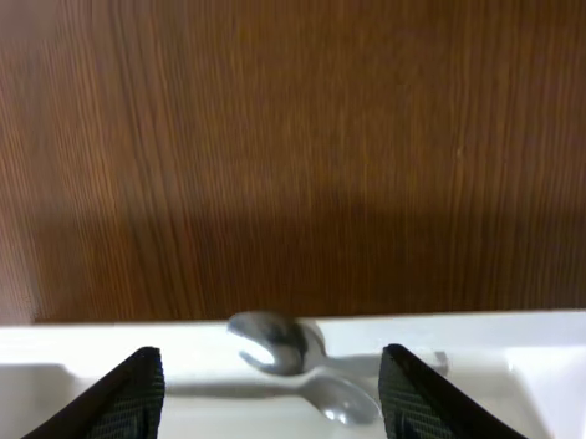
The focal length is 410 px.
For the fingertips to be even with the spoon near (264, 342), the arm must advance 6.3 centimetres.
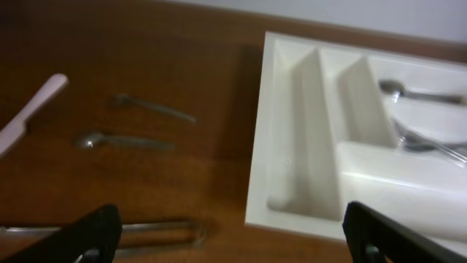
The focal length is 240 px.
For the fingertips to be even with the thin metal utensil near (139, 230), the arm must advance 9.9 centimetres.
